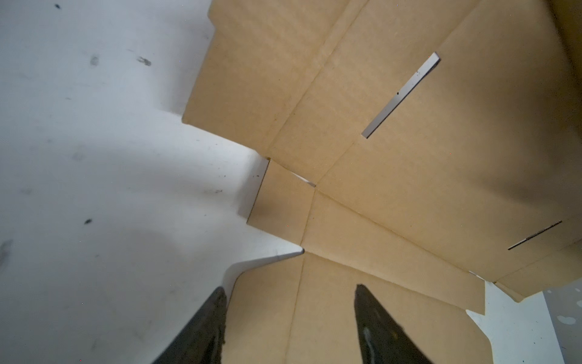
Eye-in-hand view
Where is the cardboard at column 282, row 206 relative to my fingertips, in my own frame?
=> The arm brings its fingertips to the cardboard at column 282, row 206 by translating the gripper 0.4 centimeters left, 0.1 centimeters up and 6.6 centimeters forward.
